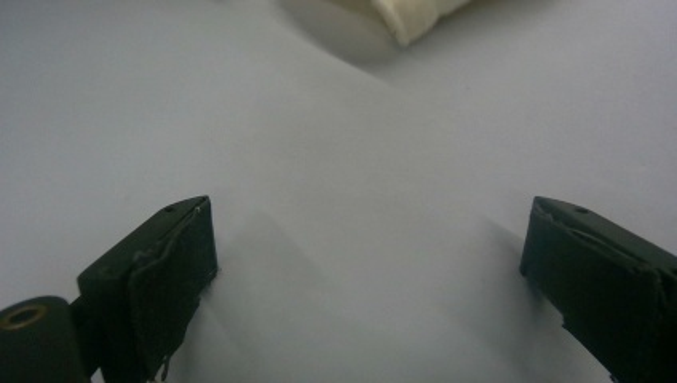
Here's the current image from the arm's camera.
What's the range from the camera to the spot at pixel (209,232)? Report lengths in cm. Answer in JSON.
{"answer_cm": 9.0}
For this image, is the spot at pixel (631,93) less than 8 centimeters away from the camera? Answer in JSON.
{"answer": false}
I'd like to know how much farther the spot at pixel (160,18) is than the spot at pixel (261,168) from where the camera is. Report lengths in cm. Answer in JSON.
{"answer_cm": 3.3}
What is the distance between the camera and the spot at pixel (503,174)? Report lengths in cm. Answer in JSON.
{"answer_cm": 12.2}
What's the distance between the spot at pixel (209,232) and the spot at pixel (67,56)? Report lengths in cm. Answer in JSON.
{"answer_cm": 12.0}
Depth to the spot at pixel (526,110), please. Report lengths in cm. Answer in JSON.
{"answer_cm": 13.2}
